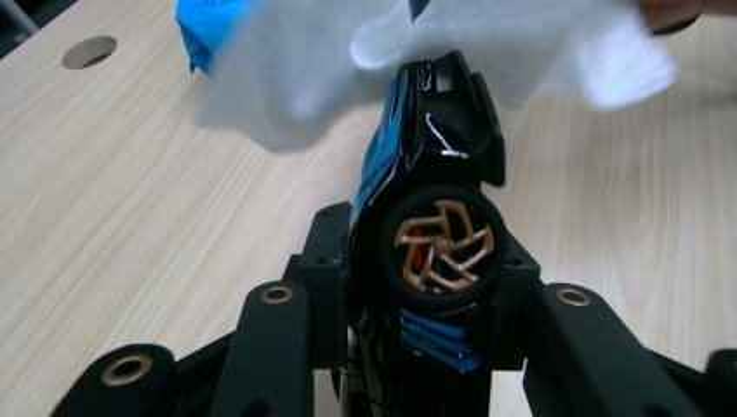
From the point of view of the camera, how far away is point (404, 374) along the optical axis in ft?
0.252

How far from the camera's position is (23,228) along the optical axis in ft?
0.790

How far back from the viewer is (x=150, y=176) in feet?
0.833

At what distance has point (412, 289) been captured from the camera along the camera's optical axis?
0.074 meters

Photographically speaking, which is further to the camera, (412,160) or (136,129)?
(136,129)

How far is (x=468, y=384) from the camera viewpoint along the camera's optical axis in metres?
0.077

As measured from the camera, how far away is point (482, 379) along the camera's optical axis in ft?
0.250

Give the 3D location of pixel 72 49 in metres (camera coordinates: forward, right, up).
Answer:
(0.353, -0.279, 0.150)

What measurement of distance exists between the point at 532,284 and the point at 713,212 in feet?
0.646

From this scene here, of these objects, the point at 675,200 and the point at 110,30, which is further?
the point at 110,30

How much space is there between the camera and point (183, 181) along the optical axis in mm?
248

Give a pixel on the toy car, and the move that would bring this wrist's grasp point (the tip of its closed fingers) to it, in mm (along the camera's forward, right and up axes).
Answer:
[435, 226], offset (-39, 4, 4)

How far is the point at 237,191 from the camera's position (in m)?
0.239

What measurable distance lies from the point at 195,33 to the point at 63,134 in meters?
0.143

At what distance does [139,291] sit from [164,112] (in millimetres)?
147

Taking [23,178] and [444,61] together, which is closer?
[444,61]

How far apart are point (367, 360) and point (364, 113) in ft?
0.682

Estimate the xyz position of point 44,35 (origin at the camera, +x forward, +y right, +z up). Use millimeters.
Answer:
(371, -321, 171)
